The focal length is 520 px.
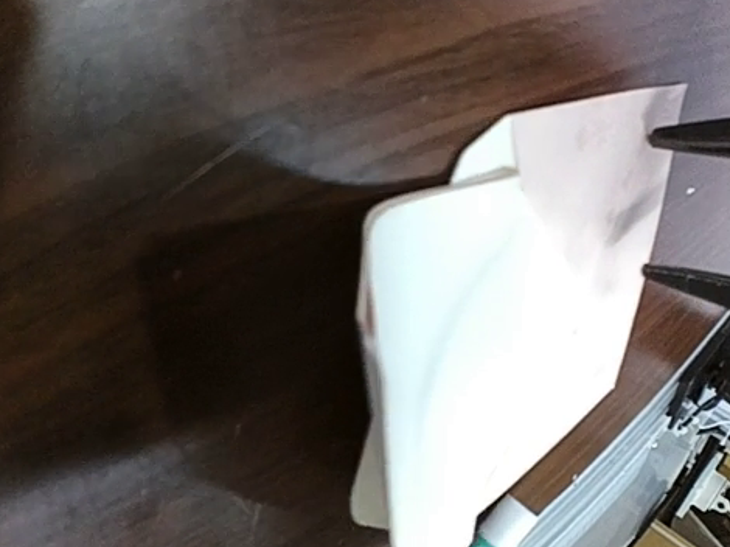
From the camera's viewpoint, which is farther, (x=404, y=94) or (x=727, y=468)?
(x=727, y=468)

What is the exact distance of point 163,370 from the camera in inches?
3.50

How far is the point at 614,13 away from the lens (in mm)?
127

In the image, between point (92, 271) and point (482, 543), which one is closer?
point (92, 271)

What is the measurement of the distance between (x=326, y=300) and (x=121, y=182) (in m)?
0.049

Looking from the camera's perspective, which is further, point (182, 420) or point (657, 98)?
point (657, 98)

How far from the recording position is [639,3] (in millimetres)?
132

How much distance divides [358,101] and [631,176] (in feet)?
0.406

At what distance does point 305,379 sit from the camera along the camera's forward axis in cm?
11.2

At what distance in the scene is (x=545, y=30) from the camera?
0.371 ft

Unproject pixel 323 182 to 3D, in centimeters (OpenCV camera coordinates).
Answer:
(-0.8, -1.7, 9.5)

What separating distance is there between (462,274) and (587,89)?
66mm

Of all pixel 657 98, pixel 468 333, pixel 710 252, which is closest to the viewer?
pixel 468 333

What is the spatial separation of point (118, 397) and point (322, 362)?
0.148 feet

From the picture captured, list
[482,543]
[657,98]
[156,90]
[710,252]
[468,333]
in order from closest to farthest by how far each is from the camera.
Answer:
1. [156,90]
2. [468,333]
3. [657,98]
4. [482,543]
5. [710,252]

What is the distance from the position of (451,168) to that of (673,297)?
222 mm

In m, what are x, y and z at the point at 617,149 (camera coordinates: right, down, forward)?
(0.082, -0.042, 0.155)

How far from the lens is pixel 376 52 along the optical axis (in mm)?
89

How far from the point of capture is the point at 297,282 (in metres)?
0.100

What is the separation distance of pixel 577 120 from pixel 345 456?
11.2cm

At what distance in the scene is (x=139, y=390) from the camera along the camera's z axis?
87 millimetres

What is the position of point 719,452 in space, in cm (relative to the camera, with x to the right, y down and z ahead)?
(90.2, 44.6, 106.2)

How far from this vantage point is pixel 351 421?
0.128m
